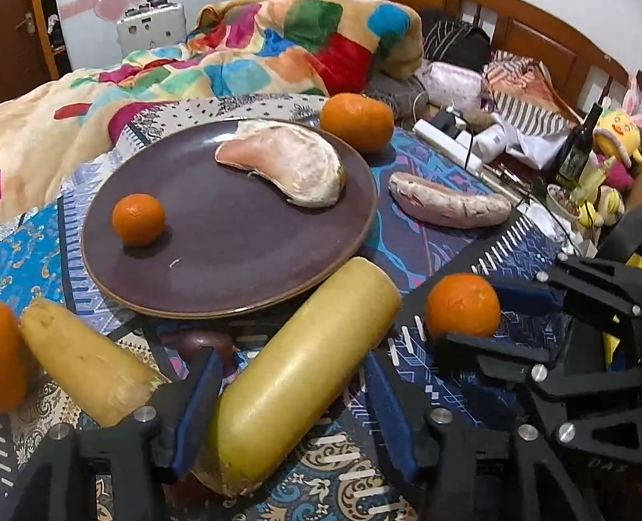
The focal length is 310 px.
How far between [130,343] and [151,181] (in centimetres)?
12.8

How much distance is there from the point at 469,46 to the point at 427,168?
96.8 cm

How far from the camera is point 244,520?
0.09 metres

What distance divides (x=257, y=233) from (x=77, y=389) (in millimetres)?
130

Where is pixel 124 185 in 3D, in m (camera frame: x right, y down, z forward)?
(-0.145, -0.059, 0.194)

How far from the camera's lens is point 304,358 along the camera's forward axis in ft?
0.35

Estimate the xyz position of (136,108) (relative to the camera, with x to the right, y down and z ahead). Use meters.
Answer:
(-0.251, -0.218, 0.338)

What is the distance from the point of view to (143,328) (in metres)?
0.14

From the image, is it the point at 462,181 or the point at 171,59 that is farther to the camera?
the point at 171,59

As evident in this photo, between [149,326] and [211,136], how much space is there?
170 millimetres

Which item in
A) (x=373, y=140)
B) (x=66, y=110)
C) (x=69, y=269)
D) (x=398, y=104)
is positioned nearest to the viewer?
(x=69, y=269)

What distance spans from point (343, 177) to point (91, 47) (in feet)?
6.57

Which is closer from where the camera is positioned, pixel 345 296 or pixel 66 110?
pixel 345 296

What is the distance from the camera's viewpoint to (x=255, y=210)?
0.633 feet

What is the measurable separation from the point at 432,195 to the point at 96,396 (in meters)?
0.21

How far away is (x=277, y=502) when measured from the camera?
0.313 ft

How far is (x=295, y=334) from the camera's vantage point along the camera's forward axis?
11.4 cm

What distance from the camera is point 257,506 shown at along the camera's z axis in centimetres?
9.4

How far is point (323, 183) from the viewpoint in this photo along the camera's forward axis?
0.18 meters

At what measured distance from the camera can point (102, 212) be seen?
17.3cm

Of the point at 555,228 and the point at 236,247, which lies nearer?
the point at 236,247

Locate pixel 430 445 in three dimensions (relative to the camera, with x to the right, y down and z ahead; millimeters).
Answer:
(29, 46, 65)

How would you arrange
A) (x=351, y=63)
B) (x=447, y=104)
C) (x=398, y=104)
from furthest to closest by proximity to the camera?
1. (x=447, y=104)
2. (x=398, y=104)
3. (x=351, y=63)
